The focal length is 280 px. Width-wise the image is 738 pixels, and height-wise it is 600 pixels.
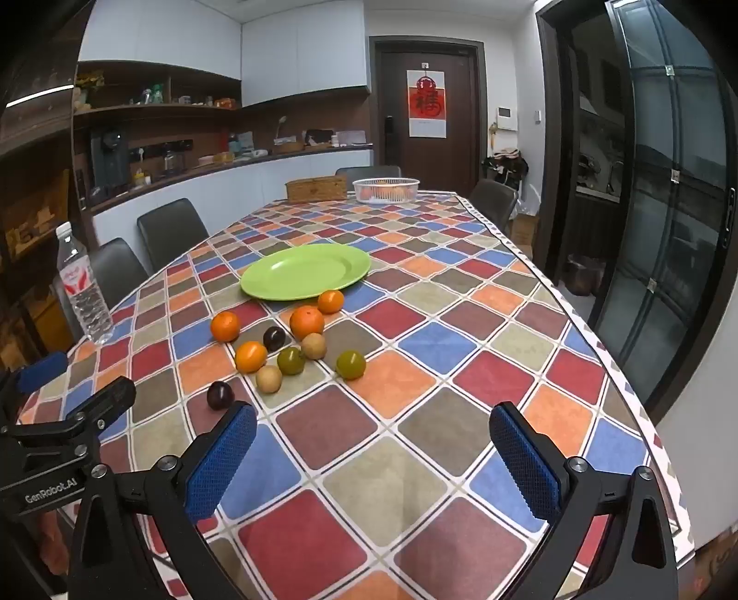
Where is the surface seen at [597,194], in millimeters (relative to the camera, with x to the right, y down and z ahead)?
(1742, -958, 1540)

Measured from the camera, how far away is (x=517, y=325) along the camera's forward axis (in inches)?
13.10

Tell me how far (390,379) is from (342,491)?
0.12 m

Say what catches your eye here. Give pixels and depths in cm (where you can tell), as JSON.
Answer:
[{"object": "empty green plate", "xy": [306, 271], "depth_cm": 47.9}, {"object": "water bottle", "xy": [83, 291]}]

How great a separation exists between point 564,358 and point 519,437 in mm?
259

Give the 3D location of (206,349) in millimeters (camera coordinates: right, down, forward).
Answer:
(-211, 40, 315)

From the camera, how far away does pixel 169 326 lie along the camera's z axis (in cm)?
36.4

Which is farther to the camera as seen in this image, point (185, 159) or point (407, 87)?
point (407, 87)

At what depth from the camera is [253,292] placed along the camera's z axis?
395 millimetres

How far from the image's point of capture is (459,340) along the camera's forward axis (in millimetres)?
313

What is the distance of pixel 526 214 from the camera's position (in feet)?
6.00

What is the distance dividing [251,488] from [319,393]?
0.11 m

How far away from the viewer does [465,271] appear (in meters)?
0.47

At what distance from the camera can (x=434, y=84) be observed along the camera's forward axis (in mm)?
1833

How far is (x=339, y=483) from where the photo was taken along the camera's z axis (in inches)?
7.09

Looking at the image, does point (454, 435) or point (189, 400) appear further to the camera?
point (189, 400)

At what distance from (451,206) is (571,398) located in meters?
0.85

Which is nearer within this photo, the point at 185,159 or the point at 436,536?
the point at 436,536
